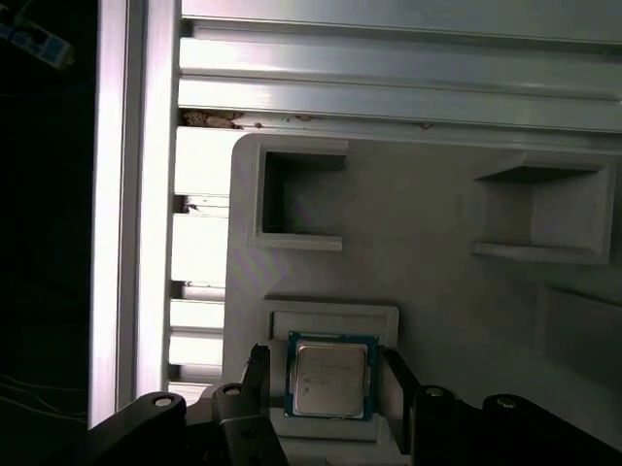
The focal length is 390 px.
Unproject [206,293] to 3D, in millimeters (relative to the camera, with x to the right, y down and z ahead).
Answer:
(-49, 25, 182)

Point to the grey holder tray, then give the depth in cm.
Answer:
[437, 292], 17.3 cm

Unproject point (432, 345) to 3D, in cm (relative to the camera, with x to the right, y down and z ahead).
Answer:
(5.6, 4.8, 17.4)

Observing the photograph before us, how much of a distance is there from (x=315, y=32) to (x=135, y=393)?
7.47 inches

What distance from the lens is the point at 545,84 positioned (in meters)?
0.17

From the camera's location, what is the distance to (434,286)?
17.2 cm

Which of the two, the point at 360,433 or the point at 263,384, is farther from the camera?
the point at 360,433

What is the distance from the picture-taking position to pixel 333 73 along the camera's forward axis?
0.575 ft

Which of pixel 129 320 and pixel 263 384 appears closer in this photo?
pixel 263 384

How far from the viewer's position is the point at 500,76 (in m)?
0.17

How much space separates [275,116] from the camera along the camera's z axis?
0.18 metres

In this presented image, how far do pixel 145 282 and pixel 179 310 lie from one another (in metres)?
0.02

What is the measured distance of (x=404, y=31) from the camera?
174 mm

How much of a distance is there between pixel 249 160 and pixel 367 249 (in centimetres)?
6.6

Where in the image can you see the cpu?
(329,377)

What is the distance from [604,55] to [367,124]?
11.3 centimetres

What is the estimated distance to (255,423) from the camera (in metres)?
0.09

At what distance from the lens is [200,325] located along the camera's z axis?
0.596 feet

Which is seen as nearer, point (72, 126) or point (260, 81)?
point (260, 81)
